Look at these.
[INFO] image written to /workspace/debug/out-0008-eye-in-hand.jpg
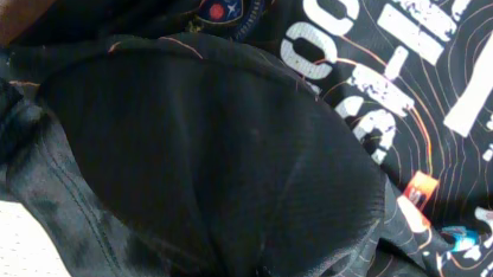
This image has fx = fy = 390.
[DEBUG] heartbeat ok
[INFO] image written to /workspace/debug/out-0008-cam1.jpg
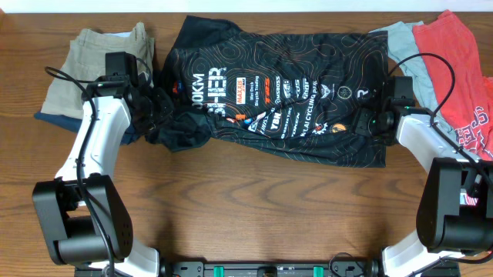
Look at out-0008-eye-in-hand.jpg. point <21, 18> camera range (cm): 14.1
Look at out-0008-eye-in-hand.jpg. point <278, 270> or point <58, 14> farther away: point <58, 14>
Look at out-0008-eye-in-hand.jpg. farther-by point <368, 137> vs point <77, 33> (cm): 7.8
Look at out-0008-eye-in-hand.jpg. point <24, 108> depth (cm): 13.8
